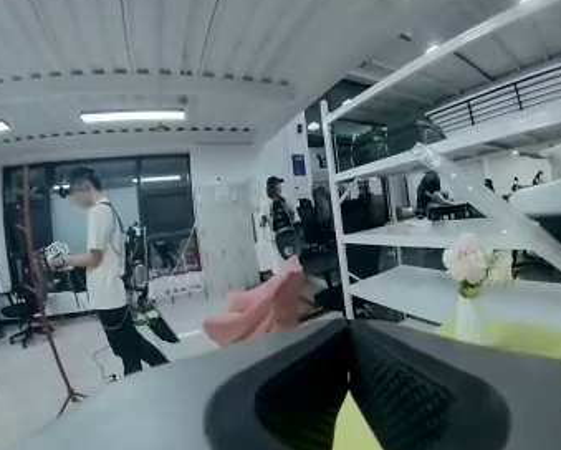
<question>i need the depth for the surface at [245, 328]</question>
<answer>166.5 centimetres.</answer>
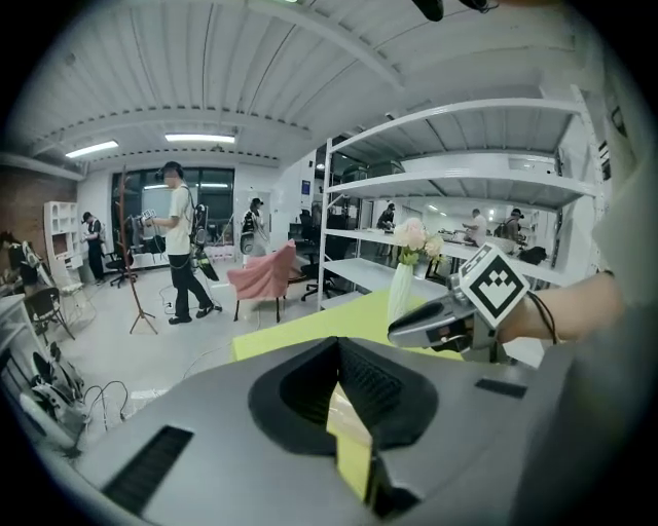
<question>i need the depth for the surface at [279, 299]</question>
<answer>216.8 centimetres.</answer>
